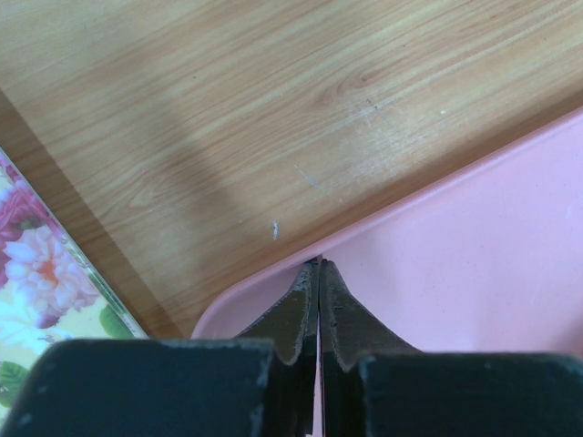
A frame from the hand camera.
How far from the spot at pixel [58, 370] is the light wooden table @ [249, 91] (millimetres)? It's about 116 mm.
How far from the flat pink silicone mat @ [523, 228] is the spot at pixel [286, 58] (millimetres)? It's about 118 mm.
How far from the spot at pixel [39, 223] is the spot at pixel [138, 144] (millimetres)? It's about 42 mm.
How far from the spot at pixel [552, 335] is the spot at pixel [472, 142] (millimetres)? It's about 102 mm.
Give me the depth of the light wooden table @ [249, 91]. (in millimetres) Close to 136 mm.
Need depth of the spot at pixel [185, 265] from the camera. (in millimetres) Maybe 150 mm.
